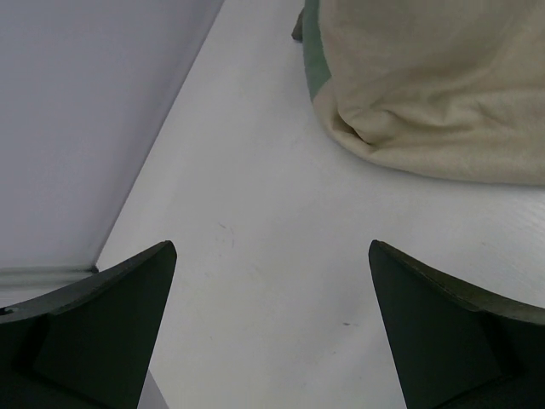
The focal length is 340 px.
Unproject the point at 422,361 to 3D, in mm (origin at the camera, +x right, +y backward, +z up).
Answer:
(44, -97, -44)

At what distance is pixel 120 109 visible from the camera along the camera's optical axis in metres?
0.529

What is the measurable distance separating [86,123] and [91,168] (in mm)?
82

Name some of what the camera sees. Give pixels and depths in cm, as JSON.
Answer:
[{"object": "mat", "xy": [426, 102], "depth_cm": 29.1}]

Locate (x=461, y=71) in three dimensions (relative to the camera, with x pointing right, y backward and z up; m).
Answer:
(0.159, -0.281, 0.118)

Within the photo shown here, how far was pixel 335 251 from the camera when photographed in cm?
35.1

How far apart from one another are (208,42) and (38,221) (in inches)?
16.02

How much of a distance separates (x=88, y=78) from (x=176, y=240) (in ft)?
0.868

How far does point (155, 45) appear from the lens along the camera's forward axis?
0.504m

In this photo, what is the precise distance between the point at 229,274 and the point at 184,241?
104 millimetres

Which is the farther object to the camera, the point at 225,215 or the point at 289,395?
the point at 225,215

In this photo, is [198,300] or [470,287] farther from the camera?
[198,300]

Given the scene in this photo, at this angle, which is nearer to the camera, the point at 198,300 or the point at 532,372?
the point at 532,372

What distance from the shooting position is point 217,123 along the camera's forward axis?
1.586 feet

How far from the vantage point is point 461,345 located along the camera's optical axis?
0.250 ft

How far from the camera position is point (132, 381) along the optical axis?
0.348 ft

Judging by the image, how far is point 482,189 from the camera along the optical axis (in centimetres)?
27.8

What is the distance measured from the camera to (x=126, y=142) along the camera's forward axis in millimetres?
568
